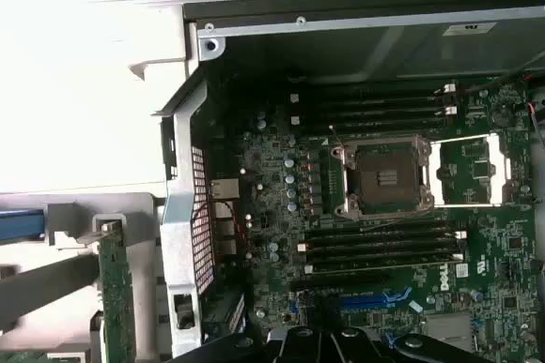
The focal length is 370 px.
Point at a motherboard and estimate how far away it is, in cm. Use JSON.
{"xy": [372, 203], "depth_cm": 35.0}
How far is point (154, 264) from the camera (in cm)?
36.9
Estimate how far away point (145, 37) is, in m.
0.198
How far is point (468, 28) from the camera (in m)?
0.241
